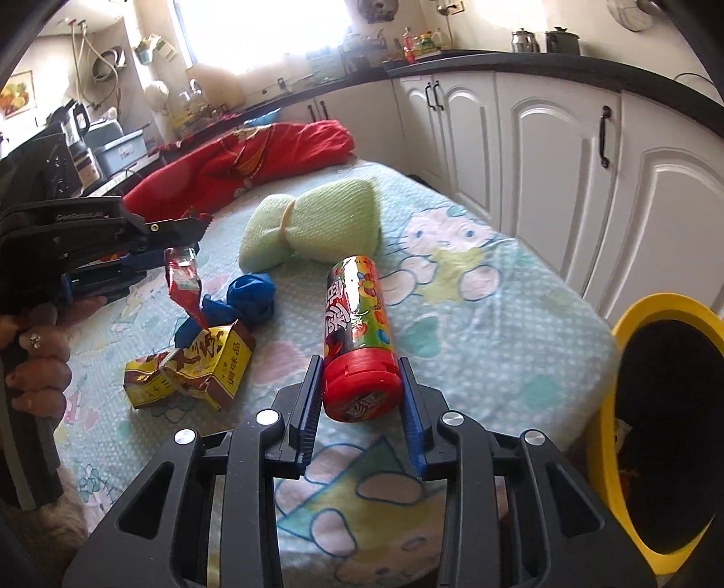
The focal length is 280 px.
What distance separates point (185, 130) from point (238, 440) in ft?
6.66

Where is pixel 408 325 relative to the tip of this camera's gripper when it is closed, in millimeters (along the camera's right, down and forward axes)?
(27, -20, 32)

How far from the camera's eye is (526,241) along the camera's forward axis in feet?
2.39

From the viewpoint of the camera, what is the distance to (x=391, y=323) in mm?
166

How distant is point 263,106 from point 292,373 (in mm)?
1421

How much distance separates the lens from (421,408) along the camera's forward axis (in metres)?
0.08

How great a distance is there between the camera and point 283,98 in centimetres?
108.1

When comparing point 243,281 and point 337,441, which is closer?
point 337,441

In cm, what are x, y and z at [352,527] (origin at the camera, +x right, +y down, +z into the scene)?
(-0.3, 9.9, 8.8)

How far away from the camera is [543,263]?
2.217ft

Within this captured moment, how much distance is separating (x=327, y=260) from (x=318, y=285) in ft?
0.07

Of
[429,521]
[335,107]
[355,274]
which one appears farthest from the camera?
[335,107]

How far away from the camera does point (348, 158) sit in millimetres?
412

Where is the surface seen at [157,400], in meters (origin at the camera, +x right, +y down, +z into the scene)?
(-0.154, 0.079, 0.160)

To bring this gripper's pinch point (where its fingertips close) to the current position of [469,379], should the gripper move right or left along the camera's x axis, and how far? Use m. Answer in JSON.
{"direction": "right", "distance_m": 0.054}

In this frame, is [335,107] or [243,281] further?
[335,107]

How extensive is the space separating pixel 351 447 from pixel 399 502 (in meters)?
0.04

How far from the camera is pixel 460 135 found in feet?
2.74

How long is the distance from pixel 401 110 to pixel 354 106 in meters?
0.25

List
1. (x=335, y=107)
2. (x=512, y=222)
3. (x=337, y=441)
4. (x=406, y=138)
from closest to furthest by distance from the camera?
(x=337, y=441) → (x=512, y=222) → (x=335, y=107) → (x=406, y=138)

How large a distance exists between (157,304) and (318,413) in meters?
0.28

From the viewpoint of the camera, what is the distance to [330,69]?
1372mm

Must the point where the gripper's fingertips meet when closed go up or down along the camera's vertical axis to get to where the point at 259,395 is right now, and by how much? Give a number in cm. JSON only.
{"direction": "down", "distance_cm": 2.2}

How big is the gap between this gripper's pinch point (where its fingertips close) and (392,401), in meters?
0.03

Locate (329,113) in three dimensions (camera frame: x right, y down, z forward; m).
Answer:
(-0.155, -0.929, 1.182)

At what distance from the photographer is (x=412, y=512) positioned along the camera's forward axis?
0.09 m
